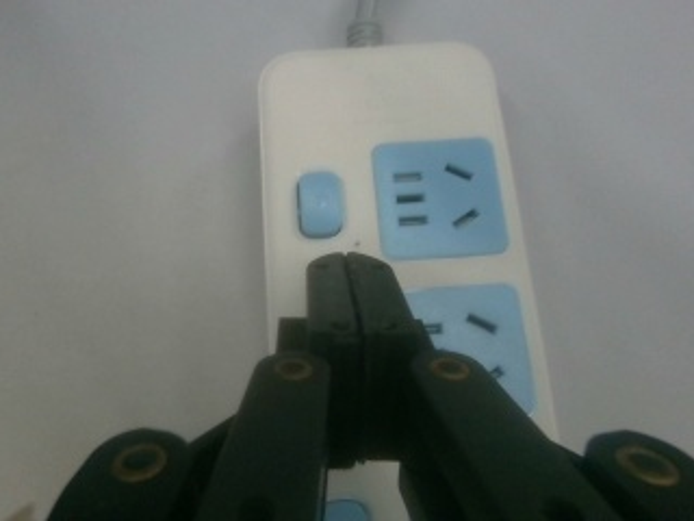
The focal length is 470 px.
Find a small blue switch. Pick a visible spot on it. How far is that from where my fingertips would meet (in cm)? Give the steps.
Where the fingertips would meet: at (340, 287), depth ≈ 11.2 cm
Small blue switch: at (322, 200), depth ≈ 13.0 cm
Forward = object depth − fingertip depth = 13.0 − 11.2 = 1.8 cm
Right of the fingertips ≈ -0.4 cm
Down from the fingertips ≈ -2.3 cm
Total distance = √(forward² + right² + down²) = √(1.8² + (-0.4)² + (-2.3)²) = 2.9 cm
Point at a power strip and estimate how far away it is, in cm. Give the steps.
Location: (389, 179)
Edges: (266, 251), (521, 239)
Size in the image = √((521 − 266)² + (251 − 239)²) = 255 px
Physical size ≈ 6.9 cm
Depth = focal length × physical size ÷ size in the image = 470 × 6.9 ÷ 255 = 12.7 cm
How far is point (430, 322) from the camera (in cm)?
12.2
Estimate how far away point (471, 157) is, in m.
0.133
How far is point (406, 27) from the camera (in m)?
0.178
